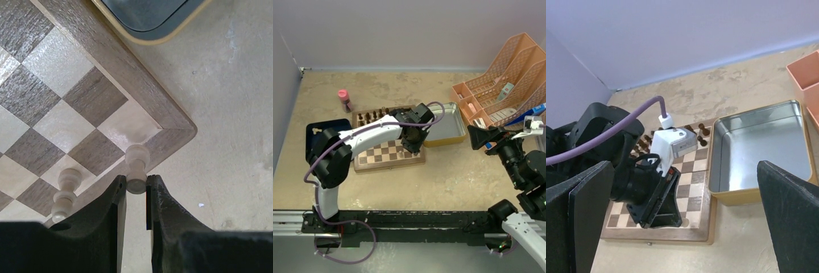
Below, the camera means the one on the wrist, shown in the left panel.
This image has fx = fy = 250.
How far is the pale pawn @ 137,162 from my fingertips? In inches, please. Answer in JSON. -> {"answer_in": 0.6}
